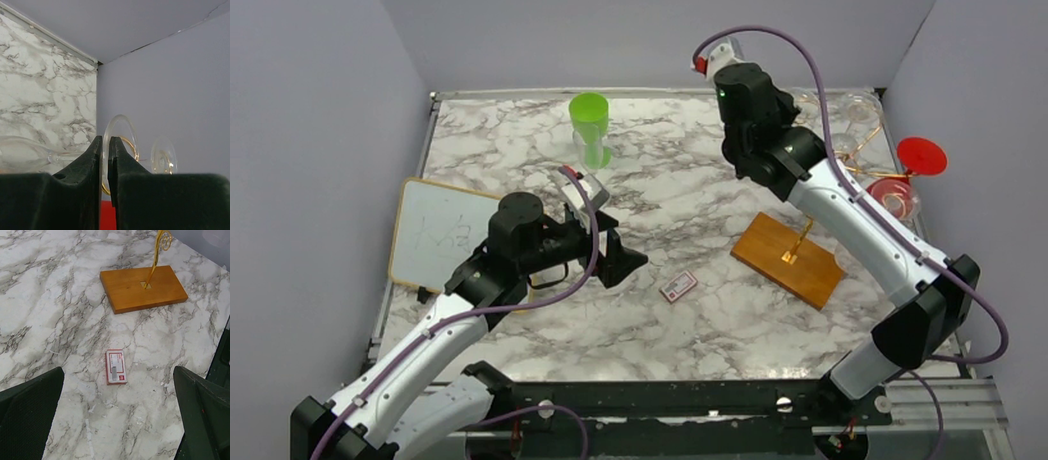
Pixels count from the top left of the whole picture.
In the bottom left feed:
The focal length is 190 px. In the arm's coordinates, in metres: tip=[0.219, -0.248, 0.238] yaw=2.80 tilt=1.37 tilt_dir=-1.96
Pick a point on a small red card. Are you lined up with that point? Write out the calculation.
Small red card: at (115, 367)
Where the gripper would land, going straight down: (96, 414)
Offset right in the picture ≈ 0.030 m
Offset up in the picture ≈ 0.088 m
Picture right, in the arm's axes = (cos(yaw), sin(yaw)) = (cos(2.80), sin(2.80)) = (-0.942, 0.335)
Picture up, in the arm's axes = (-sin(yaw), cos(yaw)) = (-0.335, -0.942)
Move = offset right · picture right + offset up · picture up = 0.030 · (-0.942, 0.335) + 0.088 · (-0.335, -0.942) = (-0.058, -0.073) m
Goal = tip + move = (0.219, -0.248) + (-0.058, -0.073) = (0.161, -0.321) m
Length of the move = √((-0.058)² + (-0.073)²) = 0.093 m
Lined up (within 0.02 m)? 0.093 ≥ 0.02, so no
